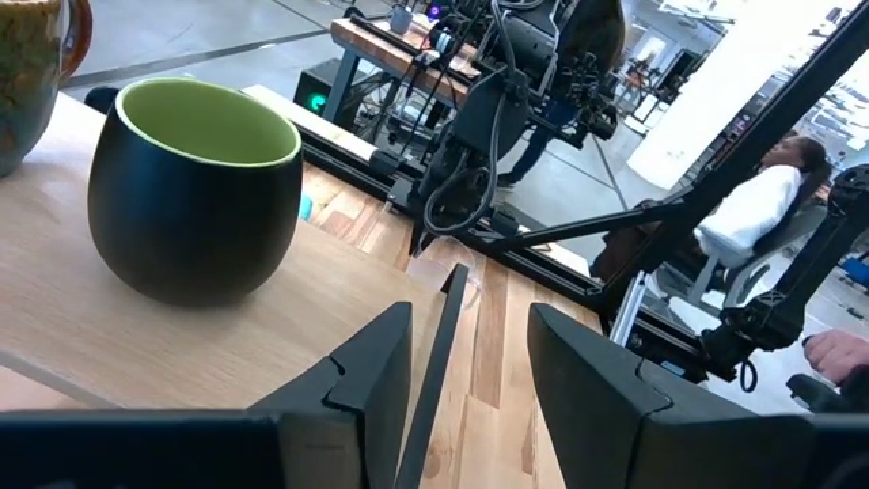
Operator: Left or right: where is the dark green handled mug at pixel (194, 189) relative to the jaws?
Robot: Left.
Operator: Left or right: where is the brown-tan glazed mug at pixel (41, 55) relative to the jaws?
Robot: Left.
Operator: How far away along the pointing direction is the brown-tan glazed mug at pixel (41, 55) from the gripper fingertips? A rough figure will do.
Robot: 15 cm.
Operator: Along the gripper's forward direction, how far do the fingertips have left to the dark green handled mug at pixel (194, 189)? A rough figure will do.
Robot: 10 cm.
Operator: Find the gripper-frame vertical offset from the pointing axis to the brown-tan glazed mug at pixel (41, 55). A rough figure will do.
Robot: Up: 7 cm.
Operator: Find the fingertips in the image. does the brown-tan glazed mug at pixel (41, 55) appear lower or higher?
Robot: Higher.
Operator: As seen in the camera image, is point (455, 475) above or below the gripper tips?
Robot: Below.
